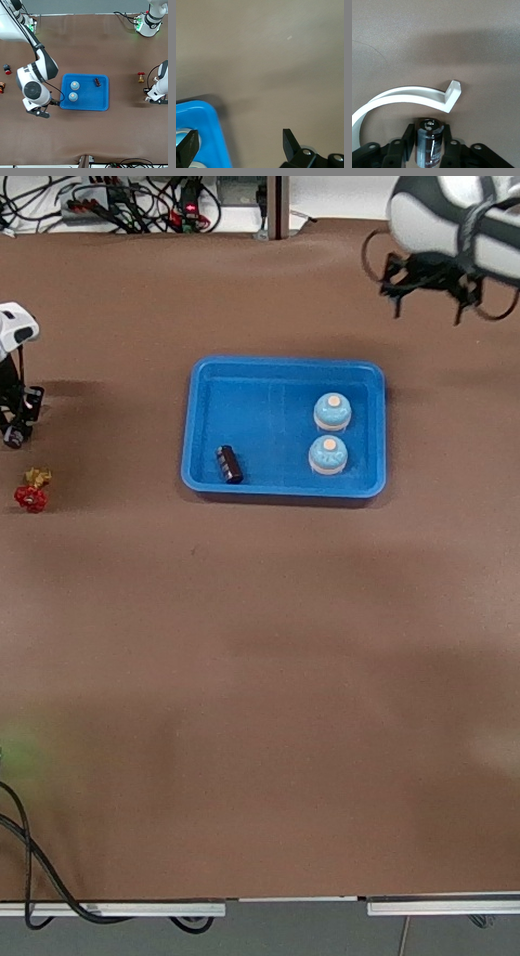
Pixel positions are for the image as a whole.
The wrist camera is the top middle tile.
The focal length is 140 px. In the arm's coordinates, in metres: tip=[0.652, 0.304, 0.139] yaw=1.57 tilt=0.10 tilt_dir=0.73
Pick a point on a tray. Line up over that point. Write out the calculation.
Tray: at (210, 118)
Going straight down, the gripper lands at: (239, 95)
Offset right in the image ≈ -0.057 m
Offset up in the image ≈ -0.034 m
Image right, in the arm's axes = (cos(yaw), sin(yaw)) = (cos(1.57), sin(1.57)) = (0.001, 1.000)
Image up, in the arm's axes = (-sin(yaw), cos(yaw)) = (-1.000, 0.001)
Move = offset right × image right + offset up × image up = -0.057 × (0.001, 1.000) + (-0.034) × (-1.000, 0.001) = (0.034, -0.057) m
Goal = tip + move = (0.652, 0.304) + (0.034, -0.057) = (0.686, 0.247) m
Distance to move = √(0.034² + (-0.057)²) = 0.066 m
Lined up before the move (within 0.02 m)? 0.066 ≥ 0.02, so no
